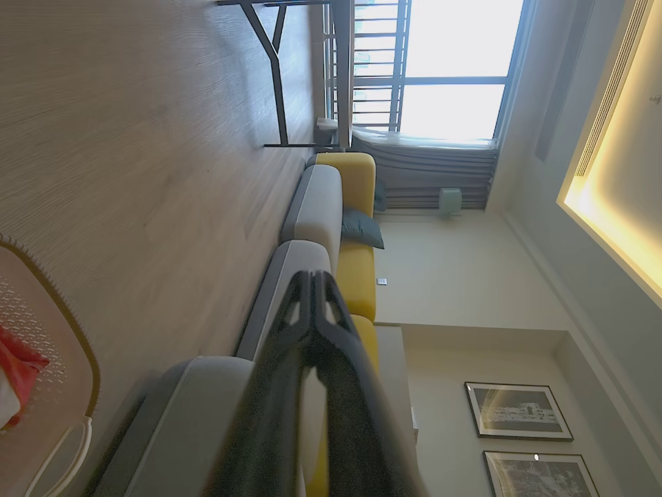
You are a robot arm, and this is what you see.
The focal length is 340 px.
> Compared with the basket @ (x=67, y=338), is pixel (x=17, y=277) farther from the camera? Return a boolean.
False
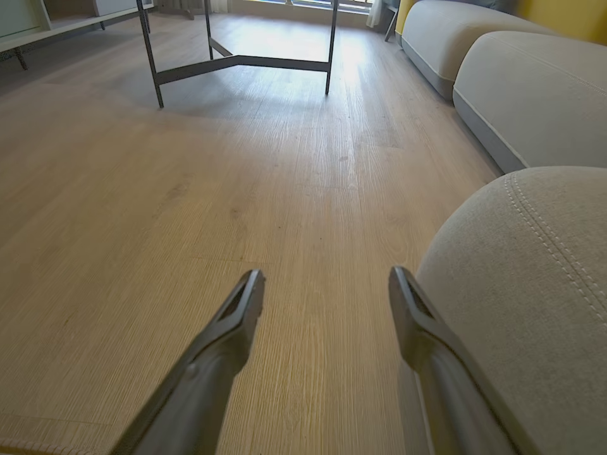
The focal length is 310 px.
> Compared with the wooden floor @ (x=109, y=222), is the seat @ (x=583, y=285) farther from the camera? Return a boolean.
False
